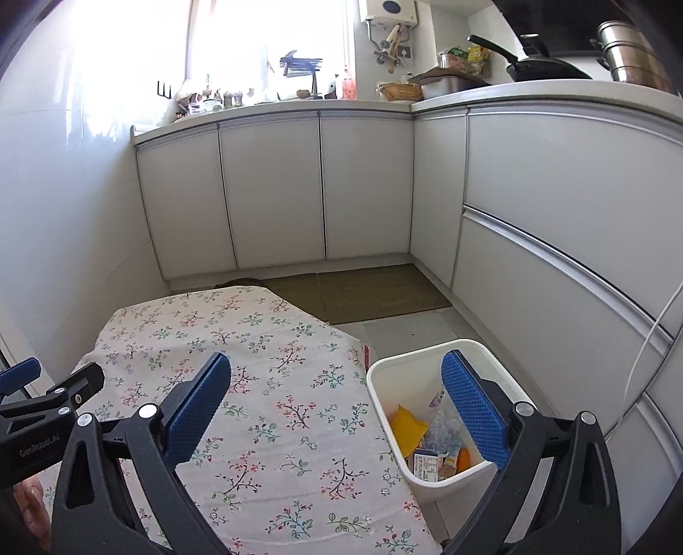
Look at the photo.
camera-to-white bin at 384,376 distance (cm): 38.1
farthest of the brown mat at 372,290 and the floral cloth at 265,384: brown mat
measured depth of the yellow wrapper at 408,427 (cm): 40.8
